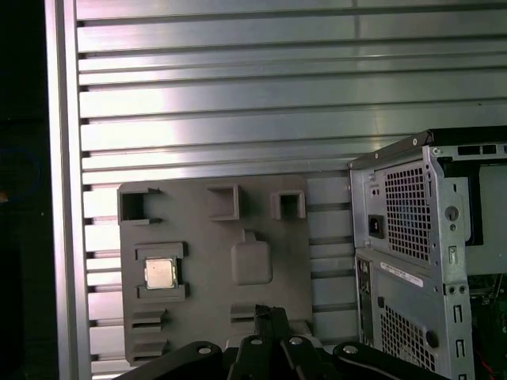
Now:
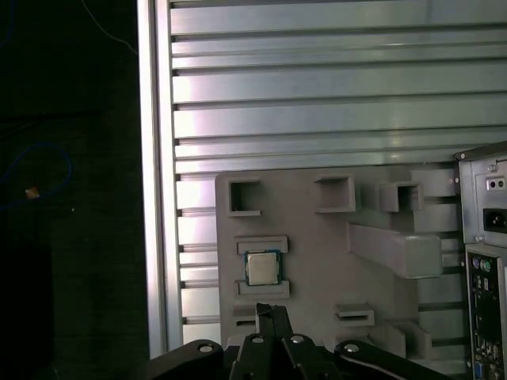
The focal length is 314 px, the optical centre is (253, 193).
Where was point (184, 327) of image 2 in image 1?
[92, 329]
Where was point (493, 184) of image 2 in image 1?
[374, 191]
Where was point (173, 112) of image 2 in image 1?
[81, 126]
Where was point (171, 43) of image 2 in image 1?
[78, 61]
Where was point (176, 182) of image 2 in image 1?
[83, 192]
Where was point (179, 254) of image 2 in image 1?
[86, 261]
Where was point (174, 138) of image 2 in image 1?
[82, 151]
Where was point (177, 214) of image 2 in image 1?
[85, 223]
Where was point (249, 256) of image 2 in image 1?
[148, 261]
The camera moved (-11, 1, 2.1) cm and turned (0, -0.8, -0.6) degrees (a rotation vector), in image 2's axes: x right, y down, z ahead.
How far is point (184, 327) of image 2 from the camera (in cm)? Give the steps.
Match in image 1: (92, 329)
Lens distortion: small
Corrected for the turn = (92, 329) rotated by (0, 0.8, 0.6) degrees = (96, 326)
Shift in x = 96 - 184 = -88 px
Pixels from centre = 96 - 253 = -157 px
Depth = (focal length * move right - pixels from centre * move ahead) / shift = (314 * (-11) - (-157) * 2.1) / (-88) = (-3454 - (-329.7)) / (-88) = -3124.3 / (-88) = 35.5 cm
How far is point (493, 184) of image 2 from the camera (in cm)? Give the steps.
Match in image 1: (374, 191)
Lens distortion: small
Corrected for the turn = (374, 191) rotated by (0, 0.8, 0.6) degrees = (379, 192)
Shift in x = 379 - 493 = -114 px
Pixels from centre = 379 - 253 = 126 px
Depth = (focal length * move right - pixels from centre * move ahead) / shift = (314 * (-11) - 126 * 2.1) / (-114) = (-3454 - 264.6) / (-114) = -3718.6 / (-114) = 32.6 cm
